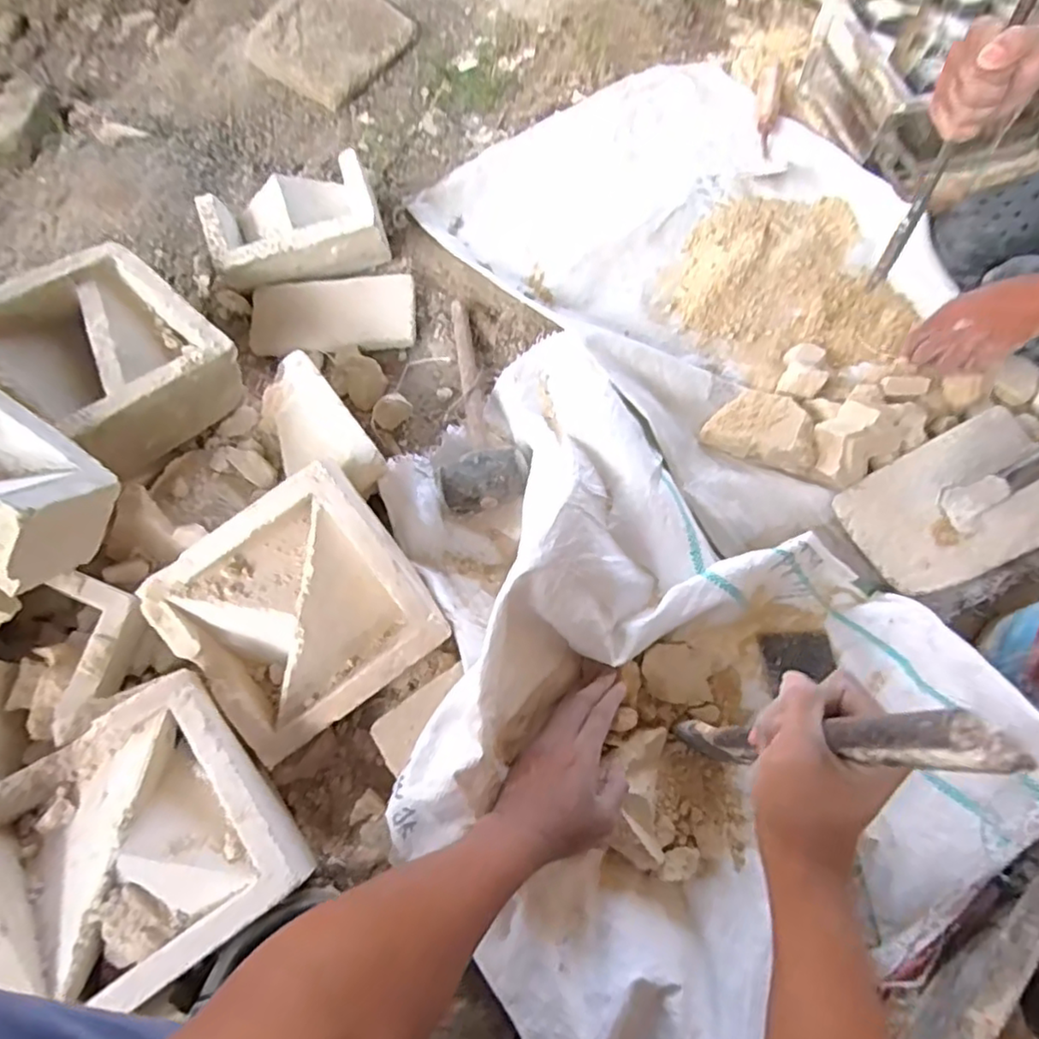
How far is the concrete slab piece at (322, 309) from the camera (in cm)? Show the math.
Edges: (251, 321), (415, 309)
True size across the line of sight ≈ 20.8 cm
Size in the image = √((415 - 251)² + (321 - 309)²) = 164 px
Focal length ≈ 660 px
Depth = focal length · true size / size in the image = 660 · 20.8 / 164 = 83.7 cm
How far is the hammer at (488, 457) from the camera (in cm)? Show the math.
Edges: (466, 312), (450, 512)
True size across the line of sight ≈ 23.1 cm
Size in the image = √((466 - 450)² + (512 - 312)²) = 201 px
Depth = focal length · true size / size in the image = 660 · 23.1 / 201 = 75.9 cm
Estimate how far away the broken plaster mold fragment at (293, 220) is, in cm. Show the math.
Edges: (211, 257), (377, 203)
True size across the line of sight ≈ 22.1 cm
Size in the image = √((377 - 211)² + (257 - 203)²) = 175 px
Depth = focal length · true size / size in the image = 660 · 22.1 / 175 = 83.3 cm
